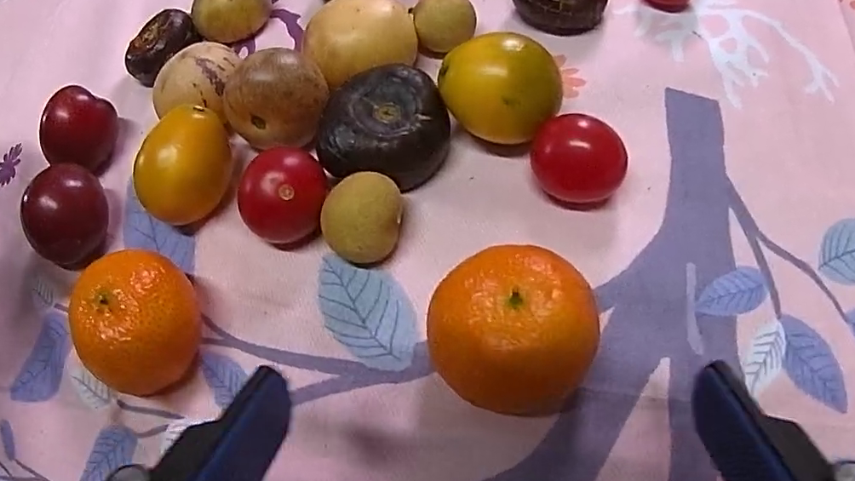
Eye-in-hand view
Query: Where would you grab the red tomato seen at (577, 157), its right or left side, to pull it out toward the nearest side edge of the image? Answer in JSON.
Result: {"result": "right"}
Query: In which direction, right or left, would the red tomato seen at (577, 157) travel across the frame if it were taken away from the middle? Answer in JSON.
Result: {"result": "right"}
Query: Cutting away the image from the top down, is the orange seen at (511, 315) gone before the red tomato seen at (577, 157)? Answer in JSON.
Result: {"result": "no"}
Query: If this image loads line by line from the bottom up, which of the orange seen at (511, 315) or the red tomato seen at (577, 157) appears on screen first? Answer in JSON.
Result: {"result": "the orange"}
